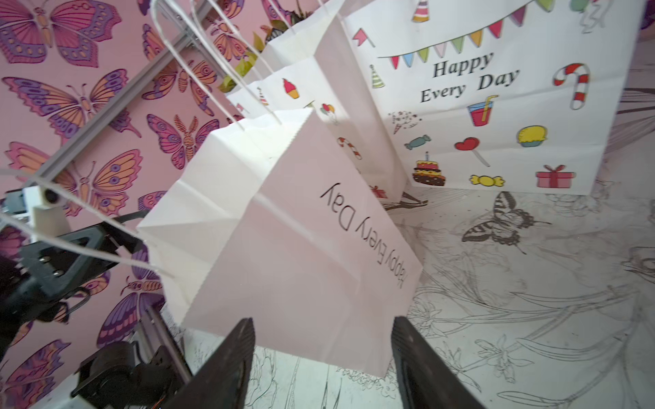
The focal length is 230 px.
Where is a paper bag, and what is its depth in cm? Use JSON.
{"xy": [274, 239], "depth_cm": 15.0}
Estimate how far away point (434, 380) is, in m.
0.065
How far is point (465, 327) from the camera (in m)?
0.263
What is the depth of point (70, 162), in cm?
58.3
